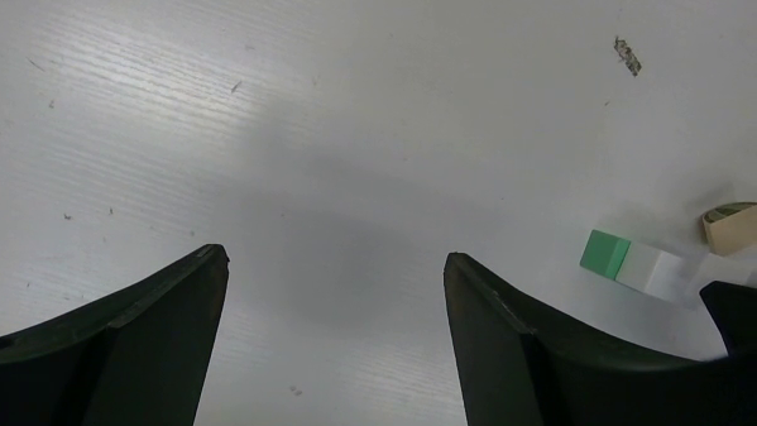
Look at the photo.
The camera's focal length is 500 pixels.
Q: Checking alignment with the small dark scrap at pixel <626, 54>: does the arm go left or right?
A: right
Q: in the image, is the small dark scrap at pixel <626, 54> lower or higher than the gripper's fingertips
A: higher
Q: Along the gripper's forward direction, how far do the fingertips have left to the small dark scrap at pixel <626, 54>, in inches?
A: 9.0
